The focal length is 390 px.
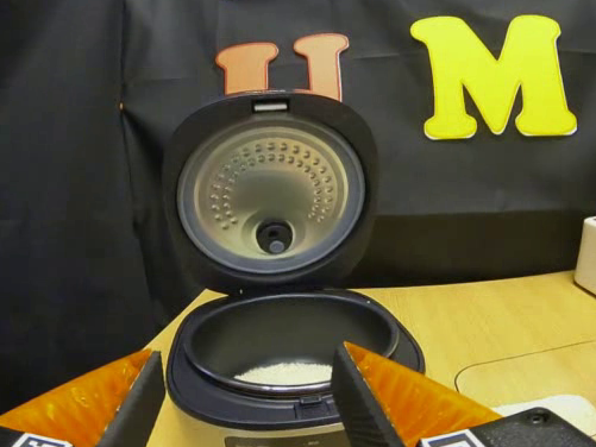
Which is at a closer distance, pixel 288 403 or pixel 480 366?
pixel 288 403

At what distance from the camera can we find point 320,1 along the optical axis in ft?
2.311

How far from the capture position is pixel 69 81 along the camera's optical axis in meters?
0.715

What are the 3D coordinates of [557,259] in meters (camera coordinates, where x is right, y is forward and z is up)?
(0.577, 0.689, -0.103)

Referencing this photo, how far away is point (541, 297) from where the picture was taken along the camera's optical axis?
609 mm

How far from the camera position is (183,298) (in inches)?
36.73

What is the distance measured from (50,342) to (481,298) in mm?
954

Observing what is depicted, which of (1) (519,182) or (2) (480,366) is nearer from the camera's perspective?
(2) (480,366)

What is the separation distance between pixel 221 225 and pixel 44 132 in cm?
61.6

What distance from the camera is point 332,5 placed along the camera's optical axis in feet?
2.291

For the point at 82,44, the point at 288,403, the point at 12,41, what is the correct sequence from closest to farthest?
1. the point at 288,403
2. the point at 12,41
3. the point at 82,44

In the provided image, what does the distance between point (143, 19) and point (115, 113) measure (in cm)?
30.7

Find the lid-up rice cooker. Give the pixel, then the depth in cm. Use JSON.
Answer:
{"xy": [268, 334], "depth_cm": 38.3}

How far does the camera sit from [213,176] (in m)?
0.357

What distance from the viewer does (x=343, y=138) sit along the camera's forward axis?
34.1cm

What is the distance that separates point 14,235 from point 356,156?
2.414 feet

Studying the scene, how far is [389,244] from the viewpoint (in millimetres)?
759

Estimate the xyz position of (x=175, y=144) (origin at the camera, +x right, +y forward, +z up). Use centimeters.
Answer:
(-11.2, 32.5, 8.2)
